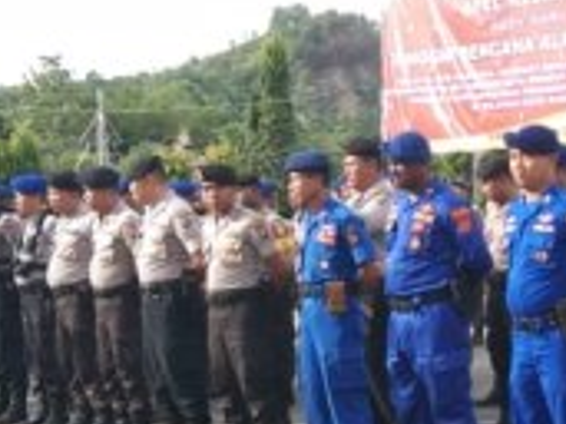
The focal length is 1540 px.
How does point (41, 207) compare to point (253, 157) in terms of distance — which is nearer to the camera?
point (41, 207)

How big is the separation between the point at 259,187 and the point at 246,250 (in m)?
2.02

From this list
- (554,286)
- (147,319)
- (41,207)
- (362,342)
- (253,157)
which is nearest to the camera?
(554,286)

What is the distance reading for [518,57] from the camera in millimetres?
18924

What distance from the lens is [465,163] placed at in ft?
118

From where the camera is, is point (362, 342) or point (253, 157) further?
point (253, 157)

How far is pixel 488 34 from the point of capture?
1952 centimetres

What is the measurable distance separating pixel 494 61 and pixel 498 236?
9.43 meters

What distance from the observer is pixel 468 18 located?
19942mm

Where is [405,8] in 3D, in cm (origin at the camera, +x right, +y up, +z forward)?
(169, 280, 2125)

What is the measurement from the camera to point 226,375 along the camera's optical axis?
28.6 ft

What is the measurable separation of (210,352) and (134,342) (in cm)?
70

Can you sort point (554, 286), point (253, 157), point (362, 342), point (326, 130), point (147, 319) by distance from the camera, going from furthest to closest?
point (326, 130) → point (253, 157) → point (147, 319) → point (362, 342) → point (554, 286)

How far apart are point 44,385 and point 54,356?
0.80 feet

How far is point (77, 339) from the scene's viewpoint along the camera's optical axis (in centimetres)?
1011

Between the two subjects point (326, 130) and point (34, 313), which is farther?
point (326, 130)

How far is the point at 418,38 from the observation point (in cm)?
2096

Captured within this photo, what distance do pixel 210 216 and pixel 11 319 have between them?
108 inches

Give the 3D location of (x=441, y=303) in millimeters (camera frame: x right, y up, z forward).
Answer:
(736, -423, 7137)

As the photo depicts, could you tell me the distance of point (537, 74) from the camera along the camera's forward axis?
60.7 feet

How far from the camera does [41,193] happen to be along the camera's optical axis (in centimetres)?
1112

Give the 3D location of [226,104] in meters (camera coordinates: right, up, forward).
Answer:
(-2.73, 5.42, 79.25)

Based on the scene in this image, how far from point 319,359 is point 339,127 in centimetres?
6773
